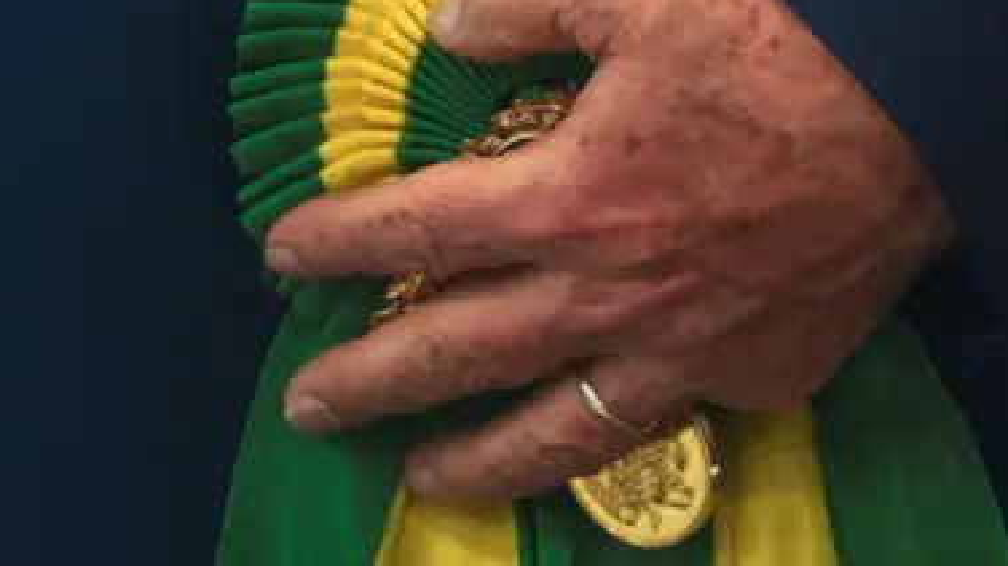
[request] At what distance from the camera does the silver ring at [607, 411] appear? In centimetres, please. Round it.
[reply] around 75 cm
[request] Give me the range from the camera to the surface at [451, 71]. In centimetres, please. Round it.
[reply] around 76 cm
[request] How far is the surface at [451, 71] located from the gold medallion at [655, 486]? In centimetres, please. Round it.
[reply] around 12 cm
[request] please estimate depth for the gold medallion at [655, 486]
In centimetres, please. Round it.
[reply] around 76 cm
